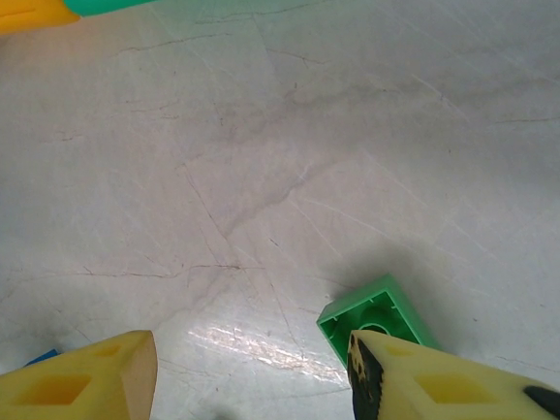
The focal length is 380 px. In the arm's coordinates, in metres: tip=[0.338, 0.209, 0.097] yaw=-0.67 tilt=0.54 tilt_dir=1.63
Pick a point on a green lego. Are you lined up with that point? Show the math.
Green lego: pixel (380, 307)
Where the gripper would land: (320, 272)
Error right in the picture ≈ 0.027 m
Error up in the picture ≈ -0.007 m
Picture right, in the arm's axes = (cos(yaw), sin(yaw)) = (cos(-0.67), sin(-0.67)) = (0.784, -0.621)
Picture up, in the arm's axes = (-sin(yaw), cos(yaw)) = (0.621, 0.784)
Move = error right * picture right + error up * picture up = 0.027 * (0.784, -0.621) + (-0.007) * (0.621, 0.784) = (0.017, -0.022) m
Target = tip + move = (0.338, 0.209) + (0.017, -0.022) = (0.355, 0.187) m
Length of the move = sqrt(0.017^2 + (-0.022)^2) = 0.028 m
Lined up (within 0.02 m)? 0.028 >= 0.02, so no
